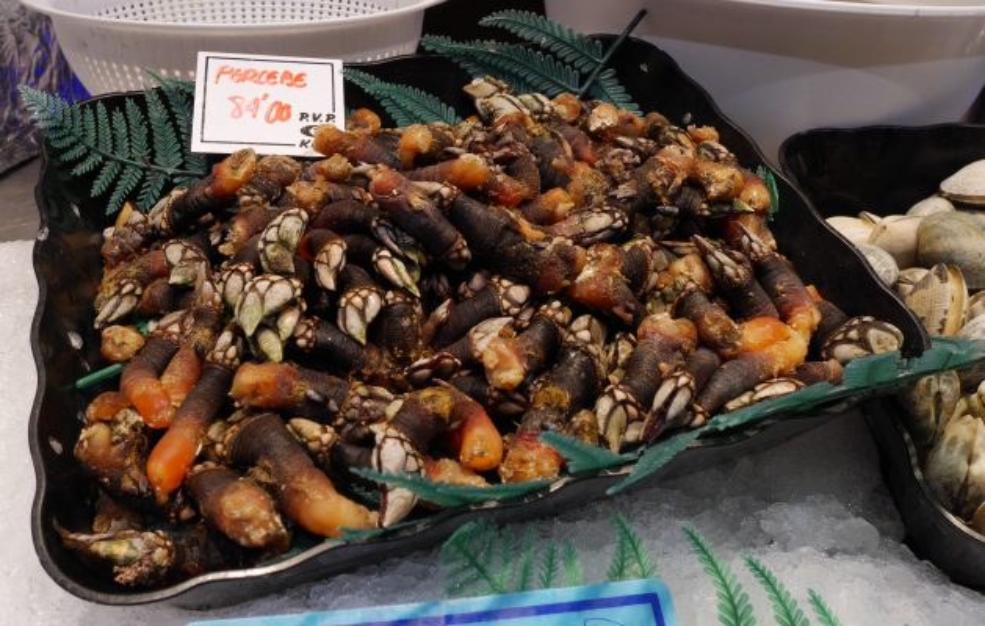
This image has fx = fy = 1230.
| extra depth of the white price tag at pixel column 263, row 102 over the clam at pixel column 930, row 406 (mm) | 150 |
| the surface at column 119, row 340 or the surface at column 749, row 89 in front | surface at column 119, row 340 |
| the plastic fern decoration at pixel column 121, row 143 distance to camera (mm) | 800 |
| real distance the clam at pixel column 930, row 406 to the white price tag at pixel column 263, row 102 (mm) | 454 |
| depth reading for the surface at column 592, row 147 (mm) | 800 |
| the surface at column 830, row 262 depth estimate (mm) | 750 |
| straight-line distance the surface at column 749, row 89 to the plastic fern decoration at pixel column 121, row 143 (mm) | 433 |
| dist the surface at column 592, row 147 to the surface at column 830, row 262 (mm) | 168 |
